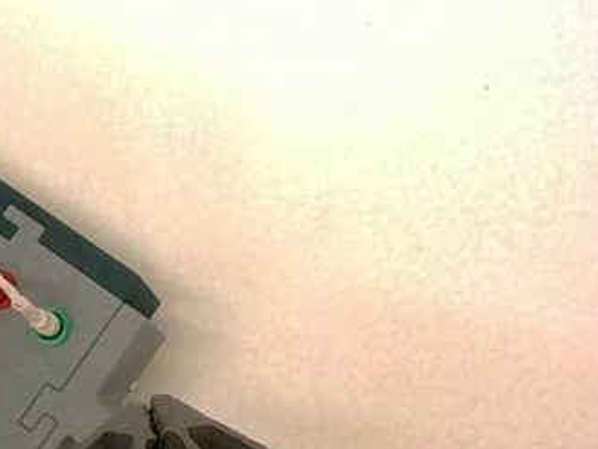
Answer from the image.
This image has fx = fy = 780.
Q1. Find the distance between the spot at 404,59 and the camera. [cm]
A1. 36.0 cm

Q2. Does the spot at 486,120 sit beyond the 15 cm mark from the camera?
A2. yes

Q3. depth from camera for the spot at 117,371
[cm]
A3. 24.5 cm

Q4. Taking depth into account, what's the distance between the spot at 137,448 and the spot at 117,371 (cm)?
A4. 14.4 cm

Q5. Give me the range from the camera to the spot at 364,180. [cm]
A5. 34.7 cm

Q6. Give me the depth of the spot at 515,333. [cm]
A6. 33.7 cm

